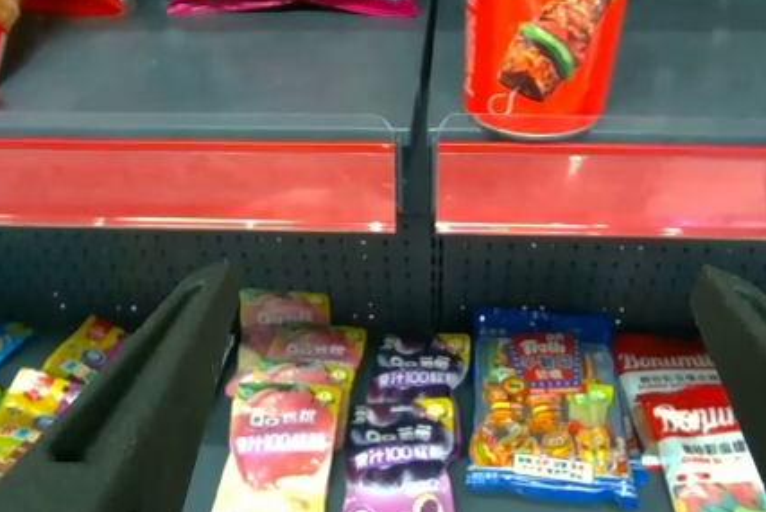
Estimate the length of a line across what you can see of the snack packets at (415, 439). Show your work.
Physical span: about 11.8 cm
Edges: (349, 434), (462, 444)
Apparent span = sqrt((462 - 349)^2 + (444 - 434)^2) = 113 px
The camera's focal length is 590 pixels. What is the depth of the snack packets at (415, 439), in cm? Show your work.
Distance from the camera = focal length * physical span / apparent span = 590 * 11.8 / 113 = 61.6 cm
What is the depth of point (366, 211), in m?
0.26
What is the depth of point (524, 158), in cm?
24.7
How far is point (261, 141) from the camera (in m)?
0.26
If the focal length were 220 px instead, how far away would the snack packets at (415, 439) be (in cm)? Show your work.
Distance from the camera = focal length * physical span / apparent span = 220 * 11.8 / 113 = 23.0 cm
